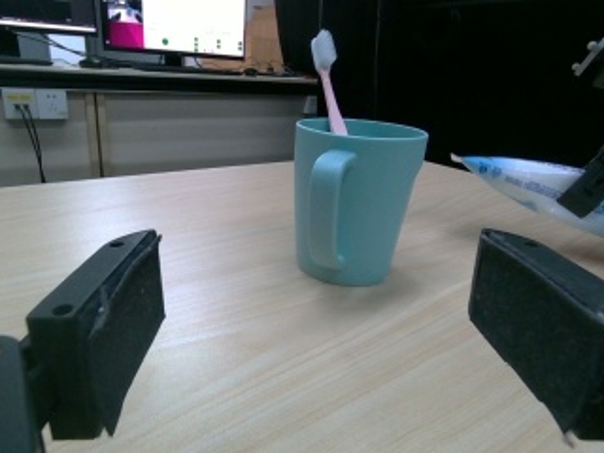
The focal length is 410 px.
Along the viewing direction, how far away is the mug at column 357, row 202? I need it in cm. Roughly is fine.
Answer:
About 25 cm.
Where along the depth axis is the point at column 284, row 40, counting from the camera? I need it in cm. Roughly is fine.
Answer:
I'd say 165 cm.
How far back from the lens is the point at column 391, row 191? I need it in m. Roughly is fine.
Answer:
It's 0.25 m away.
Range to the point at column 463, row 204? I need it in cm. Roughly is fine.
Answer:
About 48 cm.
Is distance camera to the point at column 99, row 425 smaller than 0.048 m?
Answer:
no
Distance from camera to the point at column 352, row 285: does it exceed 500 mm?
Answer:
no
